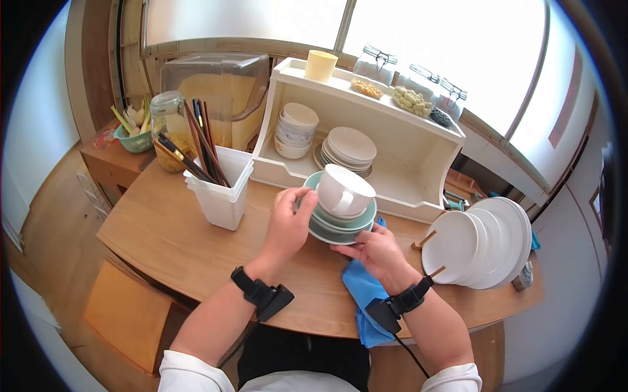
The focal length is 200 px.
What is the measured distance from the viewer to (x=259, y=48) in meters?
0.538

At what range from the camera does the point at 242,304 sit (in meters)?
0.245

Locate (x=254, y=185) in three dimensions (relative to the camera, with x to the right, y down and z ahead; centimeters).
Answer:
(-14.2, -2.4, 52.5)

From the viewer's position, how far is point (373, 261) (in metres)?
0.306

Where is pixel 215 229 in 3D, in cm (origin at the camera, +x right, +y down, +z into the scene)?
(-20.4, 7.6, 40.3)

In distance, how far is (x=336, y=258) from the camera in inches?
16.39

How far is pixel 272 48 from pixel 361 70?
0.316 metres

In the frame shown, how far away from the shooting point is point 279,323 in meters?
0.314

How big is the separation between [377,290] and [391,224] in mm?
237

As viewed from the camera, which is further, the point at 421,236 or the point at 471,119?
the point at 471,119

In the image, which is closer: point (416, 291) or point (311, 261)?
point (416, 291)

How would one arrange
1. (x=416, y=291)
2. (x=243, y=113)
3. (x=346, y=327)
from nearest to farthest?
(x=416, y=291) < (x=346, y=327) < (x=243, y=113)

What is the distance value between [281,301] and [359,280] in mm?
161

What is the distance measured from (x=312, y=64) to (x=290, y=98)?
196 mm

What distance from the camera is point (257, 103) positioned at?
0.522 meters

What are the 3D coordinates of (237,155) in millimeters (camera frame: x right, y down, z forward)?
(-133, -73, 359)

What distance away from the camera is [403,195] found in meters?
0.573

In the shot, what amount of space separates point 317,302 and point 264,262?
0.160 meters

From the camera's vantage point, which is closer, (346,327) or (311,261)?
(346,327)

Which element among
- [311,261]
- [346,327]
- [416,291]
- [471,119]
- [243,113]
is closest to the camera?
[416,291]

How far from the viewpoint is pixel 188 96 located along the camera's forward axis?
490 millimetres

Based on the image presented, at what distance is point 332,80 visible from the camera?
0.484m

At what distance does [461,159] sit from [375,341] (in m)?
0.977
